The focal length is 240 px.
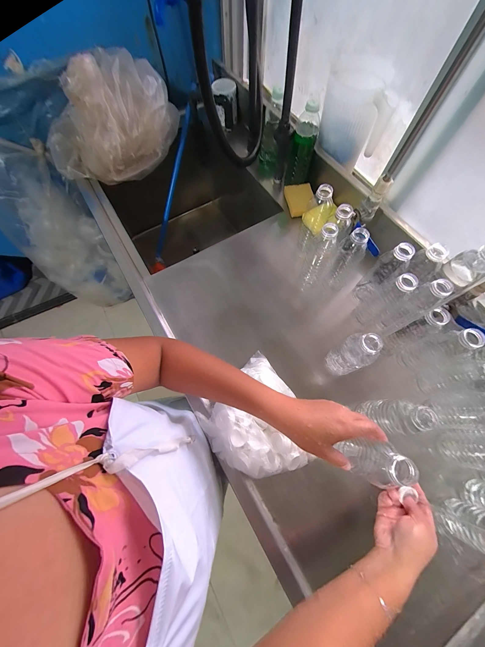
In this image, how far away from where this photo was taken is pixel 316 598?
31.7 cm

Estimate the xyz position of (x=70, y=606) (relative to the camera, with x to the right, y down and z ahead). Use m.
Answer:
(-0.110, 0.181, 0.153)

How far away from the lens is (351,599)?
0.306 m

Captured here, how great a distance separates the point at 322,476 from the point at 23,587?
43.7 centimetres

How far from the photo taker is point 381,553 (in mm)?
339

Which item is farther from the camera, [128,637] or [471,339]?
[471,339]

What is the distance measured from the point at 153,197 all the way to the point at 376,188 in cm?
100.2

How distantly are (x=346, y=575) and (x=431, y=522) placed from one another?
0.514 feet

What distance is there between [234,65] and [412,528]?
4.555 ft

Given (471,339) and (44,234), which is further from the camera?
(44,234)

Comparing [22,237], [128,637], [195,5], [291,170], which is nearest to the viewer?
[128,637]

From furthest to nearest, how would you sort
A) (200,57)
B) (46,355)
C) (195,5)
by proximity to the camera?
(200,57), (195,5), (46,355)

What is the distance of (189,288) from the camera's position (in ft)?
2.098

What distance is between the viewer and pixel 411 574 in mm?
314

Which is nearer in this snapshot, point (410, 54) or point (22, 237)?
point (410, 54)

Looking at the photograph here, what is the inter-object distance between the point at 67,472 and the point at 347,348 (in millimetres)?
408

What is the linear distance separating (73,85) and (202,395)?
2.949 ft

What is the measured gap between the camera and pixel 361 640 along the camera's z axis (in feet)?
0.919

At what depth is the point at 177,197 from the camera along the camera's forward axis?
1124 millimetres

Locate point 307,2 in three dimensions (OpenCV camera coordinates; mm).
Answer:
(161, -799, 595)

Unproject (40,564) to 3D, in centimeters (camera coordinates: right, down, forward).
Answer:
(-13.0, 15.5, 15.4)

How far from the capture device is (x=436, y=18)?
43.1cm

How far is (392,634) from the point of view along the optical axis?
37.6 cm
